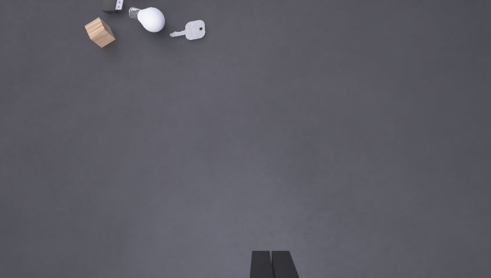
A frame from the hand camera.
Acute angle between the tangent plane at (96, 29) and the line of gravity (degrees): 90 deg
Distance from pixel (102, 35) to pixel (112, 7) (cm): 4.5 centimeters
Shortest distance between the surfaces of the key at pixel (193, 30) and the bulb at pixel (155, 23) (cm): 1.1 centimeters
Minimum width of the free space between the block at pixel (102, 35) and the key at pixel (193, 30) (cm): 7.4 centimeters
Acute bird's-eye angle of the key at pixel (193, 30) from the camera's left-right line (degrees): 5 deg
